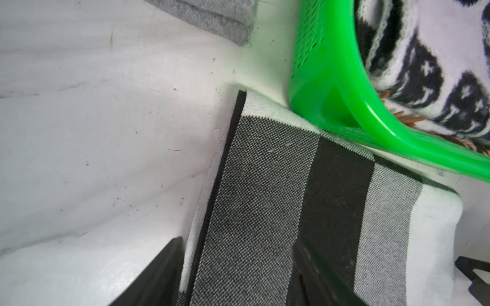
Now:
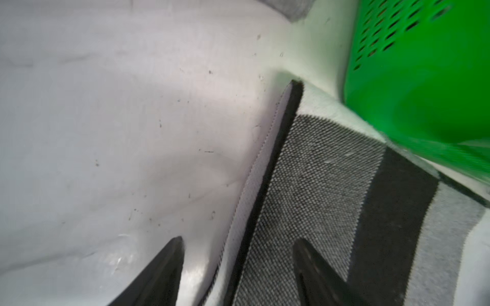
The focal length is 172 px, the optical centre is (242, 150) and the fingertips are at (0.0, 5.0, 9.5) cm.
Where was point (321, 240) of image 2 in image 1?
[270, 214]
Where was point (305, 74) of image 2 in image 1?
[255, 85]
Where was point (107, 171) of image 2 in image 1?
[94, 169]
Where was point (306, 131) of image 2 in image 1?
[250, 128]
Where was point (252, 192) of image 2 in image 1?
[212, 180]
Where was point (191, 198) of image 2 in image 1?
[163, 188]
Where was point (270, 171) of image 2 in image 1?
[223, 161]
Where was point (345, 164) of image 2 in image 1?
[287, 153]
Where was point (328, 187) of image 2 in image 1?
[273, 171]
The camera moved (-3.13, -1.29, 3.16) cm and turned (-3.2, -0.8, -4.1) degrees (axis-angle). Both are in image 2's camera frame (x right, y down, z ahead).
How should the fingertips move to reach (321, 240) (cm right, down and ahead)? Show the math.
Match in image 1: (270, 214)
Lens distortion: small
Corrected for the turn = (270, 214) rotated by (3.2, 0.8, 4.1) degrees = (268, 205)
Parallax in x = 268 − 321 = -53 px
Pixels from centre = 268 − 242 = 26 px
Depth = (focal length × move right − pixels from centre × move ahead) ÷ parallax = (172 × (-3.13) − 26 × 3.16) ÷ (-53) = (-538.36 − 82.16) ÷ (-53) = -620.52 ÷ (-53) = 11.7 cm
Right of the camera ≈ 5.4 cm
Down from the camera ≈ 5.7 cm
Offset = (right, down, depth) − fingertips = (5.4, 5.7, 11.7) − (0.0, 5.0, 9.5) = (5.4, 0.7, 2.2) cm
Between the fingers? no
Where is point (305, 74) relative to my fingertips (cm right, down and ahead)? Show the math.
Match in image 1: (255, 85)
Lens distortion: small
Corrected for the turn = (255, 85) rotated by (3.2, 0.8, 4.1) degrees = (263, 75)
Parallax in x = 263 − 305 = -42 px
Pixels from centre = 263 − 242 = 21 px
Depth = (focal length × move right − pixels from centre × move ahead) ÷ parallax = (172 × (-3.13) − 21 × 3.16) ÷ (-42) = (-538.36 − 66.36) ÷ (-42) = -604.72 ÷ (-42) = 14.4 cm
Right of the camera ≈ 5.3 cm
Down from the camera ≈ -6.0 cm
Offset = (right, down, depth) − fingertips = (5.3, -6.0, 14.4) − (0.0, 5.0, 9.5) = (5.3, -11.0, 4.9) cm
Between the fingers? no
